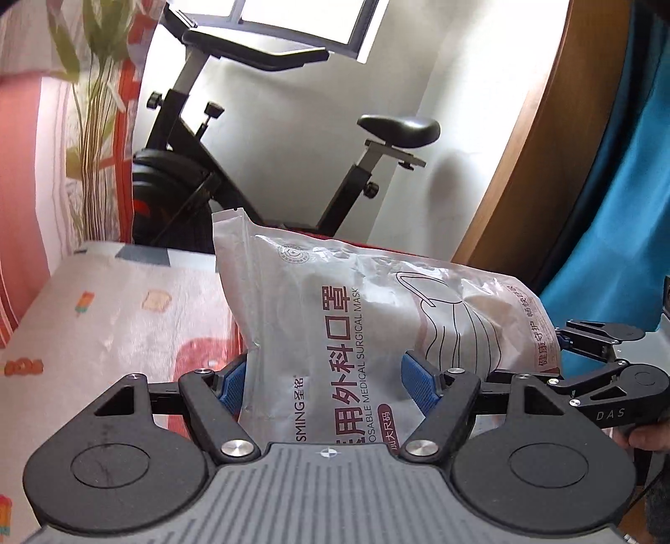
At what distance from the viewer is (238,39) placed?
2.634 ft

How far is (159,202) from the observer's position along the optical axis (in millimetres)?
770

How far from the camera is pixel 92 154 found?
408mm

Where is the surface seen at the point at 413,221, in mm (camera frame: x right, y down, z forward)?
(284, -204, 1033)

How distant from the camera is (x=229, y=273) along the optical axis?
0.133 meters

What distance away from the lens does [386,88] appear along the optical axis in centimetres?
97.7

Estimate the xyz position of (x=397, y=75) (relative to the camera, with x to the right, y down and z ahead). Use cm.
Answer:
(24.8, -75.4, 94.9)

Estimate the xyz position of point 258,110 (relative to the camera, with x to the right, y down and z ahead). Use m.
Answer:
(-0.246, -0.587, 0.948)

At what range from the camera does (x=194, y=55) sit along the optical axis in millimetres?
579

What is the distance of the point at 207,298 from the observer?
437 millimetres

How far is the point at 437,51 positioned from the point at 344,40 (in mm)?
364

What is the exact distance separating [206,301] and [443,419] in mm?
421

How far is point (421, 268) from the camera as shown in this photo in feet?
0.610

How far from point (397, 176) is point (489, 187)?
0.528 metres

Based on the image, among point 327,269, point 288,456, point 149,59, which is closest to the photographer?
point 288,456

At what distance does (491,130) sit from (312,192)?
0.691 m

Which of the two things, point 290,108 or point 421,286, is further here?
point 290,108

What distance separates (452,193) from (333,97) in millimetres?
536

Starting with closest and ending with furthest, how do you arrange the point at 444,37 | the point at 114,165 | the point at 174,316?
the point at 174,316 < the point at 114,165 < the point at 444,37

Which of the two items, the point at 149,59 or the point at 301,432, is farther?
the point at 149,59

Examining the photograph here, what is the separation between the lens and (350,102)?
3.247 ft

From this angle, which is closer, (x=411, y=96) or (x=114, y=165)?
(x=114, y=165)

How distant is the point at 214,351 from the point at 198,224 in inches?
22.92
